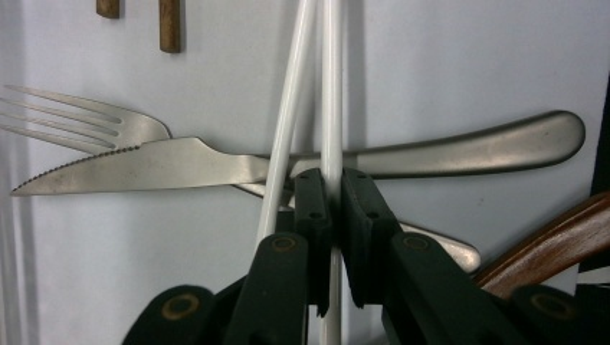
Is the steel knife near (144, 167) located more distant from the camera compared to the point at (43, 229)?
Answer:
No.
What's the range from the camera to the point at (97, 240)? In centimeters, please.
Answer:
~15.0 cm.
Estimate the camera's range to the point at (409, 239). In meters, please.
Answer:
~0.069 m.
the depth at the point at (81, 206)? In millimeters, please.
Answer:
~149 mm.
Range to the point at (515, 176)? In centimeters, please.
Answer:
~11.3 cm.
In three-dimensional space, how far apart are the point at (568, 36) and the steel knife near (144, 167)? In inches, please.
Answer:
~6.5 in.
